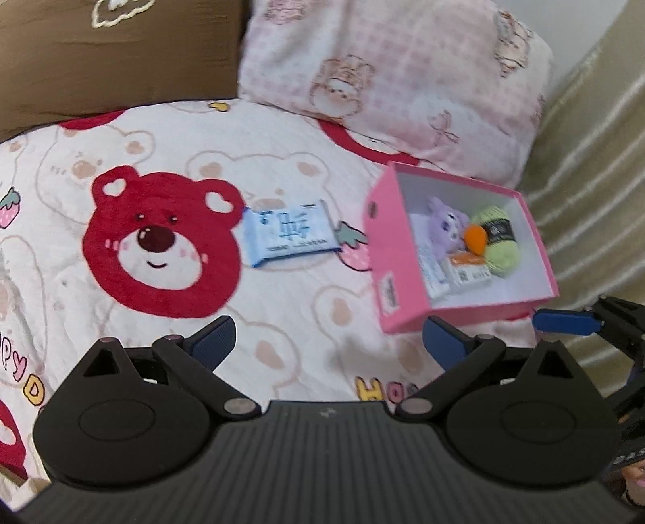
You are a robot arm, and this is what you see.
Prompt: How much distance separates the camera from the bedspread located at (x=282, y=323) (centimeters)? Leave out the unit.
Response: 35

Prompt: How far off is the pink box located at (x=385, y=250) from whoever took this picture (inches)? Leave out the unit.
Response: 15

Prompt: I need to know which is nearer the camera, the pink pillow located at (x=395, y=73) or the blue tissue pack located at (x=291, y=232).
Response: blue tissue pack

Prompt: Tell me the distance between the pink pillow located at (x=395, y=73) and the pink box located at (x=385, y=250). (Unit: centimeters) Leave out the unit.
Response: 33

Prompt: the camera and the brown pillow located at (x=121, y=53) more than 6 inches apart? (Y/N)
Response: Y

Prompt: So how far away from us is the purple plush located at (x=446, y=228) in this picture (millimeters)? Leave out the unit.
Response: 454

